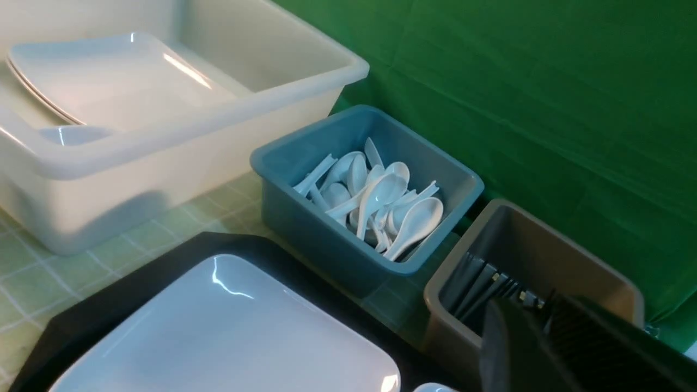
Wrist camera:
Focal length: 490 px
[request] Who's closer to the camera, the spot at pixel (x=209, y=345) or the spot at pixel (x=648, y=177)?
[reply] spot at pixel (x=209, y=345)
[request] The spot at pixel (x=566, y=227) — depth? [m] Just the number.
[reply] 0.708
[request] Where along the depth axis is the spot at pixel (x=282, y=313), counting from the camera? [m] Just the number.
[reply] 0.493
[request] How far is the spot at pixel (x=210, y=218) from me, looking through this camera? [m] Just the number.
[reply] 0.601
[request] How far does the camera sit from the spot at pixel (x=50, y=270)? [m] Just the number.
[reply] 0.477
[request] What's the camera depth reading for the spot at pixel (x=500, y=44)? [m] Just the number.
[reply] 0.648
